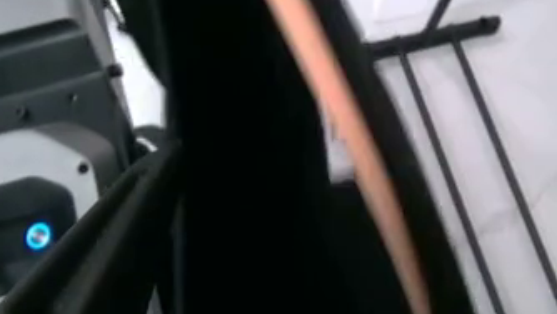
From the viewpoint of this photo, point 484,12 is 1.3 m away.
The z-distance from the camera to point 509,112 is 1.2 m.
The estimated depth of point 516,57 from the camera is 1.3 m.
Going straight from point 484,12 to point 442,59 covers 0.2 m.
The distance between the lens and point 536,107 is 1.2 m.
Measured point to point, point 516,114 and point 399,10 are 0.4 m apart.
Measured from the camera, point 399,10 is 1.3 m away.
